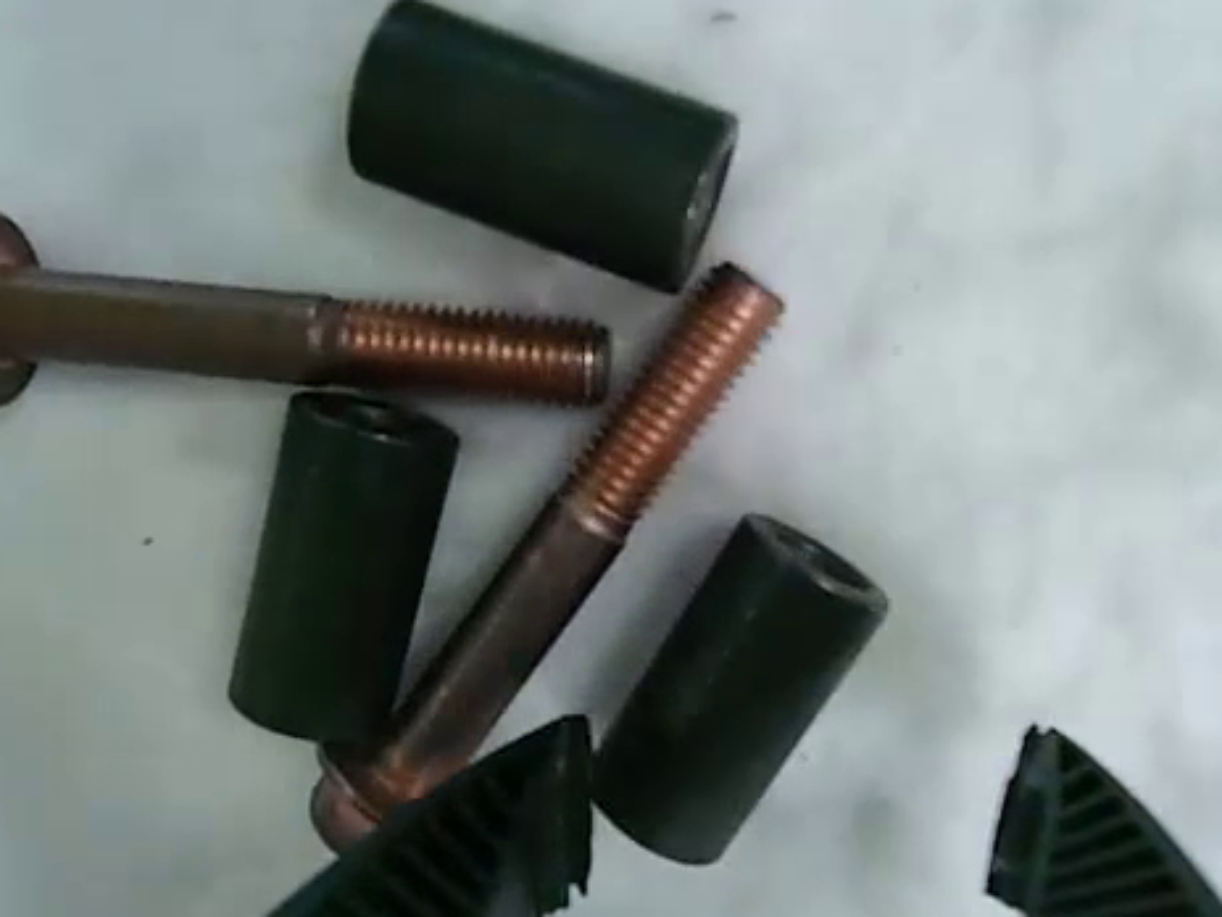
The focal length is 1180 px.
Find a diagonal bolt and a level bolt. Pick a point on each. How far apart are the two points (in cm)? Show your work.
Diagonal bolt: at (554, 546), depth ≈ 12.9 cm
Level bolt: at (238, 328), depth ≈ 12.5 cm
Gap across the image ≈ 4.0 cm
Depth gap = 12.9 − 12.5 = 0.4 cm
Total distance = √(gap across the image² + depth gap²) = √(4.0² + 0.4²) = 4.0 cm
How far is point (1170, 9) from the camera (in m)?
0.115
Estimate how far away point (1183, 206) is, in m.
0.119
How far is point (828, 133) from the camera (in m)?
0.123
